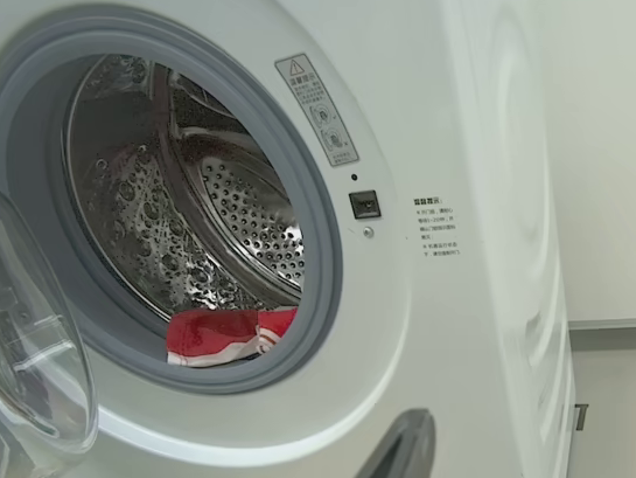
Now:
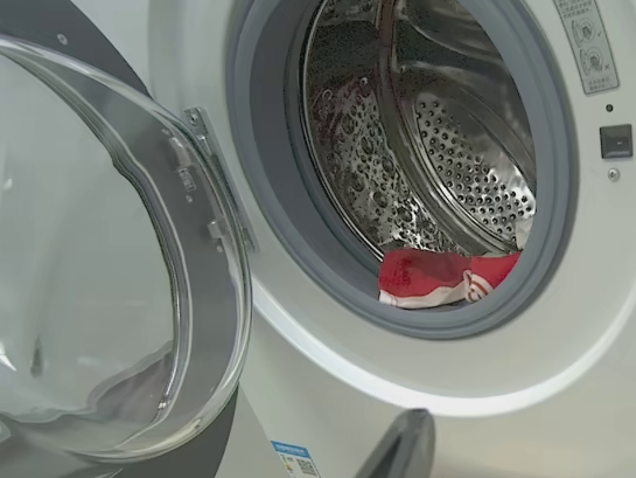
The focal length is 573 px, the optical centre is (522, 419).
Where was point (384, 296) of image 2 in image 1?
[173, 358]
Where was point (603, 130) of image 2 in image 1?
[352, 195]
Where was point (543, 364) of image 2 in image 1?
[338, 404]
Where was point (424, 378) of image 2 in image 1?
[222, 433]
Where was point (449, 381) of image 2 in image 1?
[248, 433]
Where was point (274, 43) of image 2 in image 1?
[27, 124]
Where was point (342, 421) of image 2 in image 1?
out of view
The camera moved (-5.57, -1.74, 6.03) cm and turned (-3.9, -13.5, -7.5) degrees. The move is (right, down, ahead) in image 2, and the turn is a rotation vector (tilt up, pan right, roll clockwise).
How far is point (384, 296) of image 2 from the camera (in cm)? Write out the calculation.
In image 1: (173, 358)
Lens distortion: small
With the camera's turn undone = (173, 358) rotated by (3.9, 13.5, 7.5) degrees = (346, 294)
Parallax in x = 346 - 384 = -38 px
Pixels from centre = 346 - 522 = -176 px
Depth = (focal length * move right - pixels from centre * move ahead) / parallax = (573 * (-5.57) - (-176) * 6.03) / (-38) = (-3191.61 - (-1061.28)) / (-38) = -2130.33 / (-38) = 56.1 cm
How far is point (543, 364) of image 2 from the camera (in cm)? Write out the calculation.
In image 1: (338, 404)
Lens distortion: small
With the camera's turn undone = (338, 404) rotated by (3.9, 13.5, 7.5) degrees = (484, 352)
Parallax in x = 484 - 543 = -59 px
Pixels from centre = 484 - 522 = -38 px
Depth = (focal length * move right - pixels from centre * move ahead) / parallax = (573 * (-5.57) - (-38) * 6.03) / (-59) = (-3191.61 - (-229.14)) / (-59) = -2962.47 / (-59) = 50.2 cm
